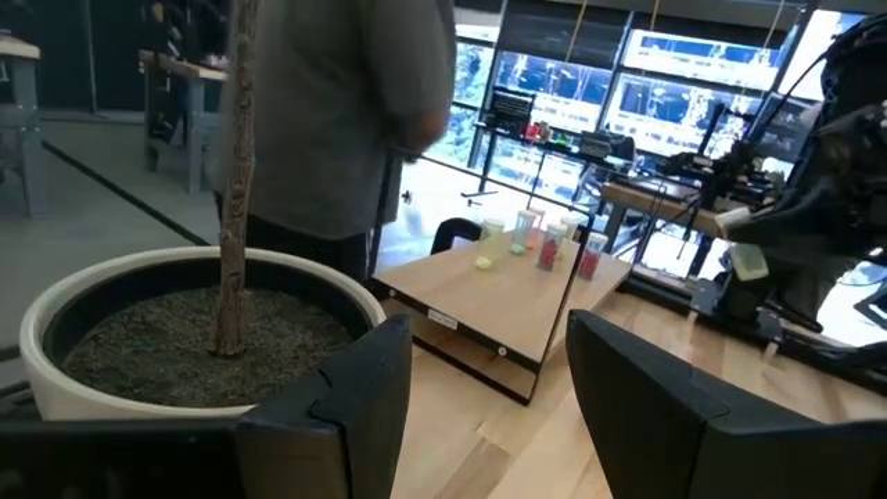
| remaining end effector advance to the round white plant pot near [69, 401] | 0.012 metres |
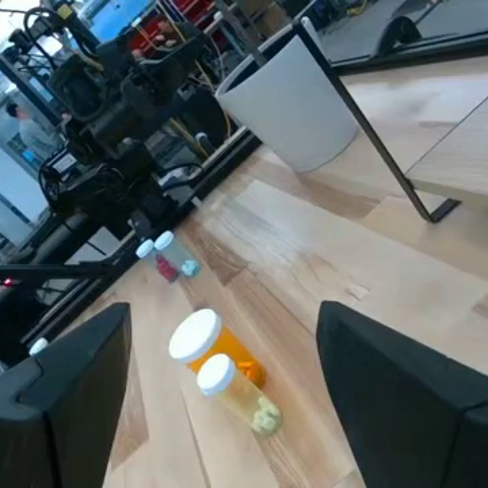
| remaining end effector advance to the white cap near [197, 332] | 0.173 metres |
